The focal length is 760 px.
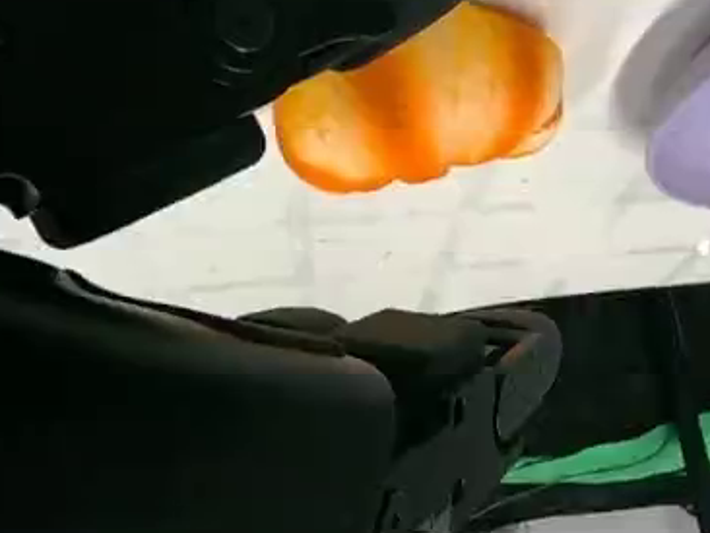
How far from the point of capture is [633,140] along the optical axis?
33.8cm

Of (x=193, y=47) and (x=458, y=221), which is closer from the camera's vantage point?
(x=193, y=47)

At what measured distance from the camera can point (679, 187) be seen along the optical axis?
1.069ft

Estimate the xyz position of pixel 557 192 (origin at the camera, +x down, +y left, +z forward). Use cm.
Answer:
(-3.9, -10.6, 39.0)

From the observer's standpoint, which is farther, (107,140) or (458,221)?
(458,221)

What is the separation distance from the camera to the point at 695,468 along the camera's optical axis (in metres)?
0.753

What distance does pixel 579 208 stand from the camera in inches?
16.22

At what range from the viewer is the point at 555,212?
413mm

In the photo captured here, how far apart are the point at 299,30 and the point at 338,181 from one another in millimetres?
172

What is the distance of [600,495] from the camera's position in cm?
115.9

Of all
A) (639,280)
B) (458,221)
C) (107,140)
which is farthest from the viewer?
(639,280)

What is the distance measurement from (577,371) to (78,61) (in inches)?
31.23

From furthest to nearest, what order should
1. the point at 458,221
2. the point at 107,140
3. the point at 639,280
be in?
the point at 639,280
the point at 458,221
the point at 107,140

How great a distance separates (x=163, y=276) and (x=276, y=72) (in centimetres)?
39.4

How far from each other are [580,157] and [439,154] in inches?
5.45

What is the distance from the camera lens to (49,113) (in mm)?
71

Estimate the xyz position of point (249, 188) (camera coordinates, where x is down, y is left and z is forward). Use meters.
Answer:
(-0.037, 0.049, 0.361)

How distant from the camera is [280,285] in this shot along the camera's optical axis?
19.46 inches

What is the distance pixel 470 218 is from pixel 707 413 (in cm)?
52.7

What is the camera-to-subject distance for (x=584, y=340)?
0.819 meters

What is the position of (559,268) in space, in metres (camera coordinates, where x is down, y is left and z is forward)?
(0.001, -0.137, 0.505)

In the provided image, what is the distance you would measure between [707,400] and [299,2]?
83.1 cm
